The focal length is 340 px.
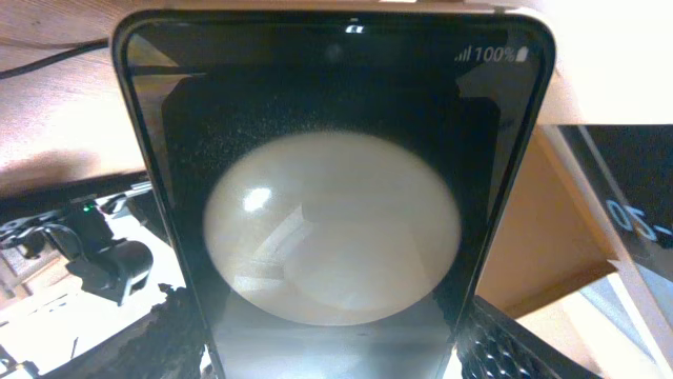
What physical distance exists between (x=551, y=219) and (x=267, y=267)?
3.390ft

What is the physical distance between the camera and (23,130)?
0.963 feet

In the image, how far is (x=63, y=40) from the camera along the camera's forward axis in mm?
229

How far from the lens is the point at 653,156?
0.707m

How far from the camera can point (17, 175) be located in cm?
35.9

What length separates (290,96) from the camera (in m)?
0.061

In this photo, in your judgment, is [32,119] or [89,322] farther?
[89,322]

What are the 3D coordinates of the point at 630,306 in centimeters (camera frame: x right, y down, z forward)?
(87.0, 34.6, 100.1)

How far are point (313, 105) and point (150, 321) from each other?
0.058 m

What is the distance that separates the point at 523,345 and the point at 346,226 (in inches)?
1.63

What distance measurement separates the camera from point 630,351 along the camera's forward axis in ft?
4.065

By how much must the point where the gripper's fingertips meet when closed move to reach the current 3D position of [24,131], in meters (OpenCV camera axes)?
(-0.272, -0.085, 0.201)

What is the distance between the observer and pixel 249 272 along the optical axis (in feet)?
0.261

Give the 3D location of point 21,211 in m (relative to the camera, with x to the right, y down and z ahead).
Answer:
(-0.384, 0.026, 0.412)

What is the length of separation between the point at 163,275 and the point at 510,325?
1.934ft

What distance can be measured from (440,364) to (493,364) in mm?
24

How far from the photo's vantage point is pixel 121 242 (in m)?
0.513

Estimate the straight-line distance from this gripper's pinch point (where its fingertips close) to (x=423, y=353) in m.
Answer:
0.028

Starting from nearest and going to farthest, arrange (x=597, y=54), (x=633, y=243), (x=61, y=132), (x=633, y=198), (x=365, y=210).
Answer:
(x=365, y=210) → (x=61, y=132) → (x=597, y=54) → (x=633, y=198) → (x=633, y=243)

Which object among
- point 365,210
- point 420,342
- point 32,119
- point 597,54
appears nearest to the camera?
point 365,210

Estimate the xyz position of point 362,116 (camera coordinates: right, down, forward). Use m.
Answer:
(0.005, -0.013, 0.062)

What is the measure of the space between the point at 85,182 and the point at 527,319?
3.503ft

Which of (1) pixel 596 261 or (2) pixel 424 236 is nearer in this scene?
(2) pixel 424 236

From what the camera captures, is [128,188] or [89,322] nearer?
[89,322]

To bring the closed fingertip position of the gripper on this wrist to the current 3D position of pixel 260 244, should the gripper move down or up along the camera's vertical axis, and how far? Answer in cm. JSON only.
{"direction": "up", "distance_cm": 2.2}

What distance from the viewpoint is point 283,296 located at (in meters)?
0.083

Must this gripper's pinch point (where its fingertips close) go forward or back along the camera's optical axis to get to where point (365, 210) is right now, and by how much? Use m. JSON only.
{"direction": "back", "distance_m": 0.024}
